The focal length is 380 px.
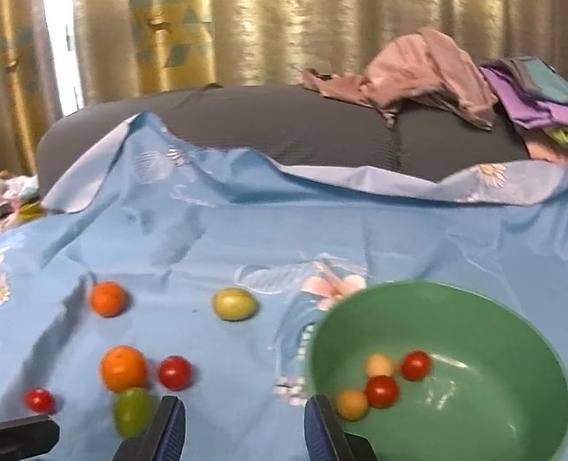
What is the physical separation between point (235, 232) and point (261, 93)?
32.6 centimetres

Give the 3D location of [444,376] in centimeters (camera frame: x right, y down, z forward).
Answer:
(15.1, 12.6, 30.3)

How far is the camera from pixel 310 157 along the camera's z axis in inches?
26.96

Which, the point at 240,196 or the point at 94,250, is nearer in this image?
the point at 94,250

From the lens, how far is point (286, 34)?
1026mm

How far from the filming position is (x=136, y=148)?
2.234 feet

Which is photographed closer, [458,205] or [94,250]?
[94,250]

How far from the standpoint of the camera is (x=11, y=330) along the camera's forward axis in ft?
1.19

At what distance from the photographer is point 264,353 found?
347mm

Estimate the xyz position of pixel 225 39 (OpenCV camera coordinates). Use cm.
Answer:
(-15.9, -59.3, 103.3)

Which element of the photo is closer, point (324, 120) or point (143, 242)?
point (143, 242)

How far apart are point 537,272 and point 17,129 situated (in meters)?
1.54

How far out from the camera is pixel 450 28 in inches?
38.84

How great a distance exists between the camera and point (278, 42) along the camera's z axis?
1032 mm

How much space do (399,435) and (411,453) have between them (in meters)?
0.02

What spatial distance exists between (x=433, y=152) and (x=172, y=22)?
826 mm

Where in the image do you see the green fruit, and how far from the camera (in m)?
(131, 410), 0.252 m

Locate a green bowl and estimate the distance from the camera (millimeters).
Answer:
[494, 438], 238 millimeters

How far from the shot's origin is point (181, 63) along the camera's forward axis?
1046 millimetres
